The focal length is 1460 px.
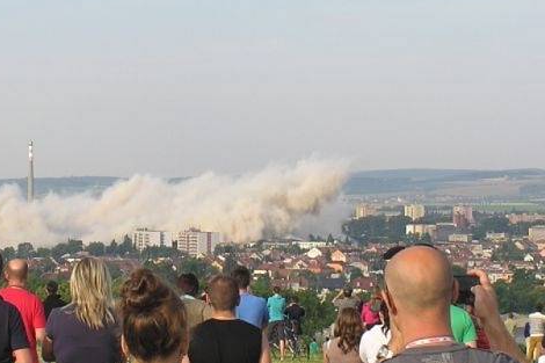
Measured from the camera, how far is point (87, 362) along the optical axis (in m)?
8.32

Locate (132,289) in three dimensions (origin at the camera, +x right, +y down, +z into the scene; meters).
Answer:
(-0.52, 0.40, 5.46)

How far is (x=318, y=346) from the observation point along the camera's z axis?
34.5 m

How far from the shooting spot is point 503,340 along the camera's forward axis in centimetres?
497

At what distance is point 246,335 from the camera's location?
27.0 feet

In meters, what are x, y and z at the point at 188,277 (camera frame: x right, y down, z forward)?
(-0.70, 0.80, 12.11)

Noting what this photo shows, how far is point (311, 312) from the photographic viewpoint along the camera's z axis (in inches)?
2550

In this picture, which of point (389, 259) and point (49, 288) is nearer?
point (389, 259)

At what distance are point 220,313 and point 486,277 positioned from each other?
3.03 m

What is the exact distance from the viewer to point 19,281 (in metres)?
10.6

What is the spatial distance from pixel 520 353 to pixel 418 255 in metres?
0.56

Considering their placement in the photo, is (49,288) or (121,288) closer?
(121,288)

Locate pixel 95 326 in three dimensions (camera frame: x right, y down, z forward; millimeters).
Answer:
(-1016, 833, 8368)

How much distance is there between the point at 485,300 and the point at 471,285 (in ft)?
0.95

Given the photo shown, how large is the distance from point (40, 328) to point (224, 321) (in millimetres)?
2222

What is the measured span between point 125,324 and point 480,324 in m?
1.24

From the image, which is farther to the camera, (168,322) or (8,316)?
(8,316)

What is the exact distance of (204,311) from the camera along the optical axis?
10.3 meters

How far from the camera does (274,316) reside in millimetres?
25597

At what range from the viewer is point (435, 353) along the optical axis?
4.60 m

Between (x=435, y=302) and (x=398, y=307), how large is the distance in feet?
0.41

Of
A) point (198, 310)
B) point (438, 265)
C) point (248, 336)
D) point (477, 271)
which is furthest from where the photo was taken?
point (198, 310)

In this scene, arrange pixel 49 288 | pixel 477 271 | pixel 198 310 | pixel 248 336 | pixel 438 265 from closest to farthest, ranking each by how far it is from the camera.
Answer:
pixel 438 265 < pixel 477 271 < pixel 248 336 < pixel 198 310 < pixel 49 288
